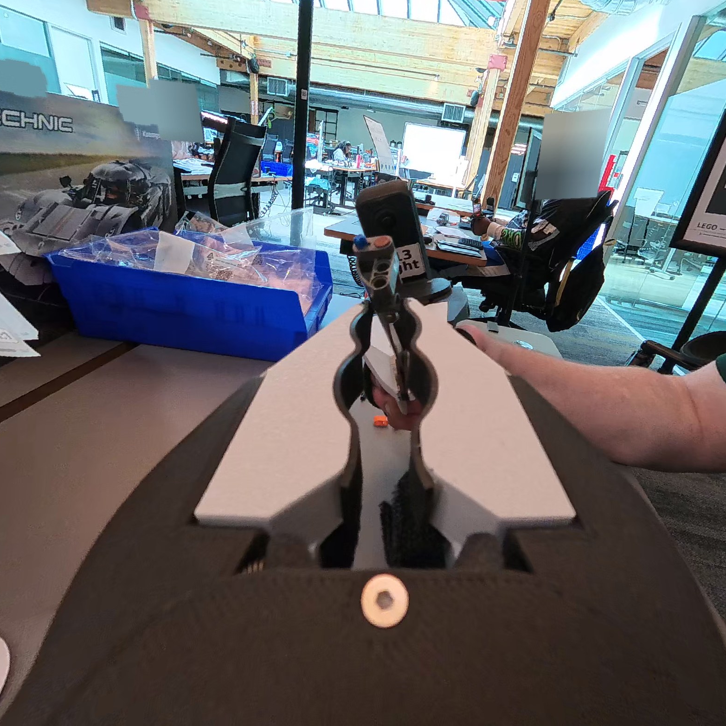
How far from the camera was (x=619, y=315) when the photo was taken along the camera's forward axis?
340.3 cm

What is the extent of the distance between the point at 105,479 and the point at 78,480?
17 millimetres

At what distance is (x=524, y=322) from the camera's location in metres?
2.808

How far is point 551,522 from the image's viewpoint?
0.204 feet

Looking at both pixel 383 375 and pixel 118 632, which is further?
pixel 383 375

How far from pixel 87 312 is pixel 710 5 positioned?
4591mm

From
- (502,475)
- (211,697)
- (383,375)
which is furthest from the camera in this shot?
(383,375)

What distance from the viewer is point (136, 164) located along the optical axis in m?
0.545

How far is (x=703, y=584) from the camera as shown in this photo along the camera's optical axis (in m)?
1.114

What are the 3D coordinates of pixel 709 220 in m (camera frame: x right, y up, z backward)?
(0.835, 0.344, -0.822)

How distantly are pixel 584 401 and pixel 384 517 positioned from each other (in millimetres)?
212

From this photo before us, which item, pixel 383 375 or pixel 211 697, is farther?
pixel 383 375

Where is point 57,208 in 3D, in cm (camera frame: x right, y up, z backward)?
(-34.4, 17.8, -43.9)

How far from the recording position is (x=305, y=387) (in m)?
0.093

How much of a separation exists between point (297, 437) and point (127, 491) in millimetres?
284

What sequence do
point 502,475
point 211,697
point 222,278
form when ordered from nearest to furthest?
1. point 211,697
2. point 502,475
3. point 222,278

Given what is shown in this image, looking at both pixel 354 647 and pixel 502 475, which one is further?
pixel 502 475

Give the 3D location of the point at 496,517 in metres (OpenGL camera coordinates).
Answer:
(0.023, -0.026, -0.063)

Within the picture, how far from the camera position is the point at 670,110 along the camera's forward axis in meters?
3.022

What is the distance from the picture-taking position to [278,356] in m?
0.478

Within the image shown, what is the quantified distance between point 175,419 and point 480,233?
2024mm

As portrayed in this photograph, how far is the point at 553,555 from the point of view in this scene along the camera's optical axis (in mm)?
58

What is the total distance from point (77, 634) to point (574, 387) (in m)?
0.373
